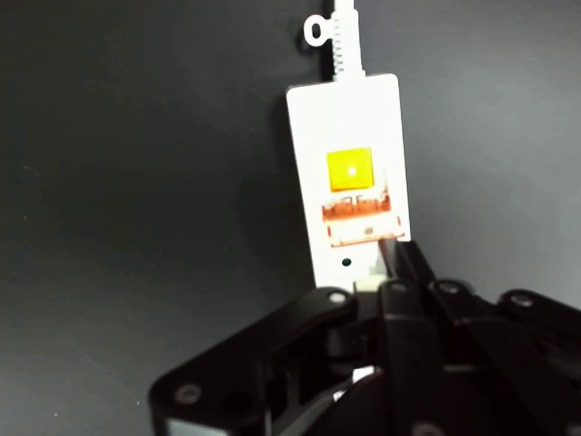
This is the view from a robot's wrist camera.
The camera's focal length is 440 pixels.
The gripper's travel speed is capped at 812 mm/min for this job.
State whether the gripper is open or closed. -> The gripper looks closed, with its fingertips close together.
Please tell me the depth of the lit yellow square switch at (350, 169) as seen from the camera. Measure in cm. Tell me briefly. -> Estimated at 20.8cm.
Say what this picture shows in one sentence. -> A black robotic gripper reaches over a white rectangular device with a bright yellow square and an orange-red part on it, lying on a dark surface.
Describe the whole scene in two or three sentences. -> A white rectangular device with a white cord at its top end lies on a plain dark surface. It has a bright yellow square on its face, with a translucent orange-red part just below. A black mechanical gripper with visible screws covers the lower part of the view and hides the device's bottom end.
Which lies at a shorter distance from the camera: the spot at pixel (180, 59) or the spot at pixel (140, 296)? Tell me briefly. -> Closer: the spot at pixel (180, 59)
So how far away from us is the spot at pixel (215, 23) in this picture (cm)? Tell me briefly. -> Estimated at 21.6cm.
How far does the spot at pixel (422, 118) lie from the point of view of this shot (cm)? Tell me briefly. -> Estimated at 22.9cm.
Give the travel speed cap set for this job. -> The travel speed cap is 812 mm/min.
